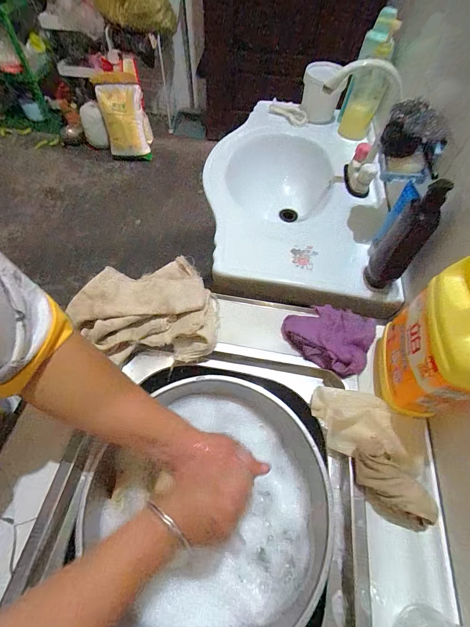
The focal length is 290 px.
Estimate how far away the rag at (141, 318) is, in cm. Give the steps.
Edges: (65, 312), (219, 312)
Physical size: about 25.7 cm
Size in the image = 219 - 65 = 154 px
Depth = focal length * physical size / size in the image = 290 * 25.7 / 154 = 48.4 cm
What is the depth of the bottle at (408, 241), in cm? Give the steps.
Edges: (448, 180), (368, 286)
Physical size: about 22.9 cm
Size in the image = sqrt((448 - 368)^2 + (286 - 180)^2) = 133 px
Depth = focal length * physical size / size in the image = 290 * 22.9 / 133 = 49.9 cm
